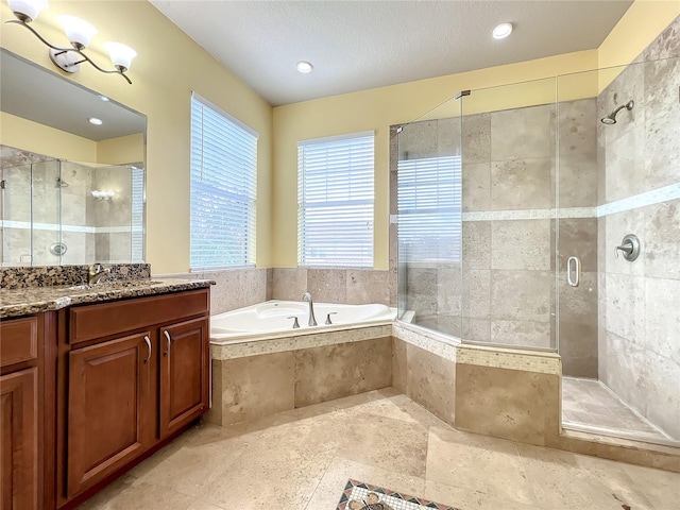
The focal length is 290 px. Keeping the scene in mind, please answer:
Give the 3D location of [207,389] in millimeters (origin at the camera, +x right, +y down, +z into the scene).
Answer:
(-805, 818, 1782)

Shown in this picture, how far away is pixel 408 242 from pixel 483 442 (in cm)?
163

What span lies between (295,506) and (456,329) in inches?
55.9

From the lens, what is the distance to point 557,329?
2227 millimetres

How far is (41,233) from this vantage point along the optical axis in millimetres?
1422

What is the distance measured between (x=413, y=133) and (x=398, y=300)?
1.59 meters

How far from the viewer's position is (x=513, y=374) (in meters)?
1.72

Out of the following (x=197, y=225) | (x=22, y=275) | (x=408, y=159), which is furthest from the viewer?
(x=408, y=159)

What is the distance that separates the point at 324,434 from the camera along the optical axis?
5.73 feet

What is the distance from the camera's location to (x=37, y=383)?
1010 mm

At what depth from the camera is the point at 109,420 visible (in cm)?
126

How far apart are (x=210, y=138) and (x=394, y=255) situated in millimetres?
1962

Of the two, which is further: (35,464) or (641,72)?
(641,72)

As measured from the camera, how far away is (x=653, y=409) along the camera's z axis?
1.75m

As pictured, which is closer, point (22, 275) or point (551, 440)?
point (22, 275)

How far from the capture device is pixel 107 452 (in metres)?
1.25

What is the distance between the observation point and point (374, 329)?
7.55ft

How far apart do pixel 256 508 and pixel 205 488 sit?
28cm

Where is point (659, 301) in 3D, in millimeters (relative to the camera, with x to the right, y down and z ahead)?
(1900, 275, 1743)

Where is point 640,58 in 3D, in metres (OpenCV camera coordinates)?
(2.00, -1.31, 1.95)

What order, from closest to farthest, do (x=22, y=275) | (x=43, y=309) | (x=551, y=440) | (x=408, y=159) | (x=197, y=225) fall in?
(x=43, y=309) < (x=22, y=275) < (x=551, y=440) < (x=197, y=225) < (x=408, y=159)

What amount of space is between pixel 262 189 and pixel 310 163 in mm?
597
